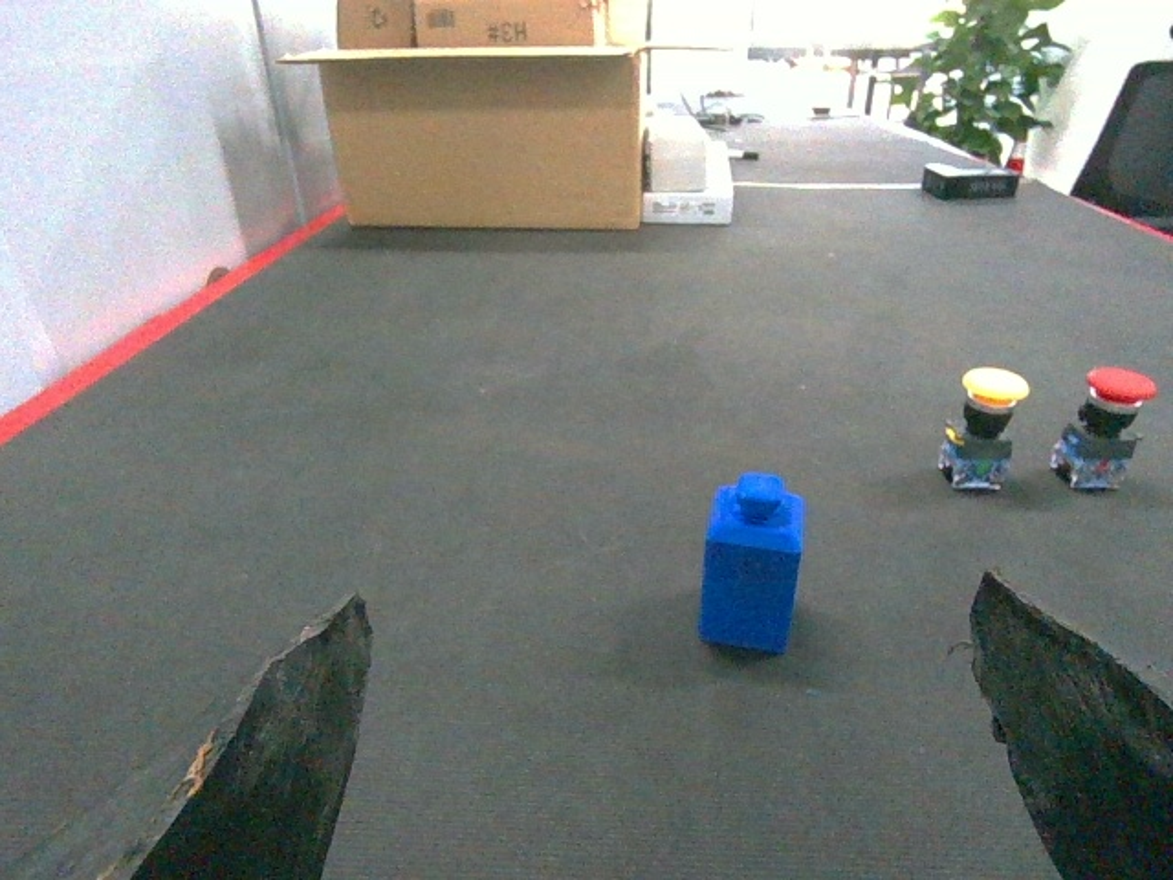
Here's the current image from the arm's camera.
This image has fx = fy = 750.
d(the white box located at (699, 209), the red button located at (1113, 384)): 76.6 centimetres
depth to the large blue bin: 35.8 centimetres
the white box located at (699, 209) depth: 113.9 centimetres
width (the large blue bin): 4.4 centimetres
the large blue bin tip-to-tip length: 9.3 centimetres
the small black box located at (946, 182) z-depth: 129.5 centimetres
